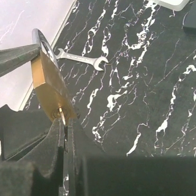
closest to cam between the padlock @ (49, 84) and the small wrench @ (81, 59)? The padlock
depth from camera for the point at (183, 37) 0.499 m
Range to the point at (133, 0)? 0.590 m
